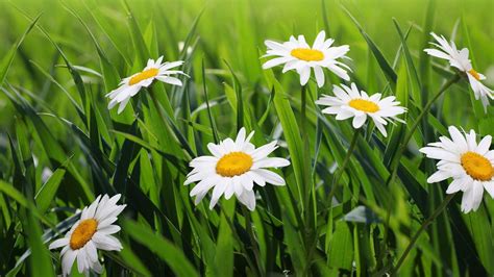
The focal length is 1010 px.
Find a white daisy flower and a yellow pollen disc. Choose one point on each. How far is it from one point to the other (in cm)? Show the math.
White daisy flower: pixel (235, 170), depth: about 46.3 cm
Yellow pollen disc: pixel (233, 165), depth: about 46.8 cm
Gap in the image plane: about 0.2 cm
Depth gap = 46.8 - 46.3 = 0.5 cm
Straight-line distance = sqrt(gap in the image plane^2 + depth gap^2) = sqrt(0.2^2 + 0.5^2) = 0.5 cm
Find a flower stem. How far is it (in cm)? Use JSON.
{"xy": [305, 151], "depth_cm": 49.3}
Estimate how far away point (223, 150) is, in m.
0.488
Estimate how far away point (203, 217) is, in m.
0.549
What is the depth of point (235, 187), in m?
0.450
